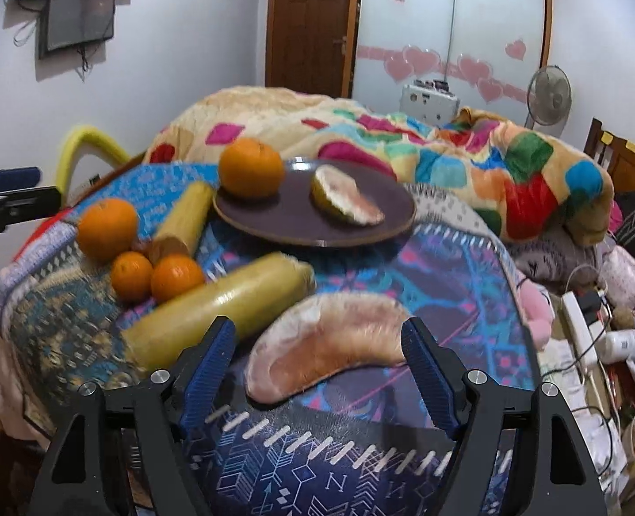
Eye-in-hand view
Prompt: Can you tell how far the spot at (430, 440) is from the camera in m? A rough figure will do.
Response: Relative to the camera, the spot at (430, 440) sits at a depth of 0.10 meters.

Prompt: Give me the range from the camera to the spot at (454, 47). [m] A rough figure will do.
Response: In camera coordinates, the spot at (454, 47) has a depth of 1.34 meters.

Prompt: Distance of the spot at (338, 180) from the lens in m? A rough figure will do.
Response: The estimated depth of the spot at (338, 180) from the camera is 0.27 meters.

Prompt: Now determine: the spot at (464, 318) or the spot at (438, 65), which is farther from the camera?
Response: Of the pair the spot at (464, 318) and the spot at (438, 65), the one farther out is the spot at (438, 65).

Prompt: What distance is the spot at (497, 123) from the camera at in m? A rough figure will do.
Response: The distance from the camera to the spot at (497, 123) is 0.65 meters.

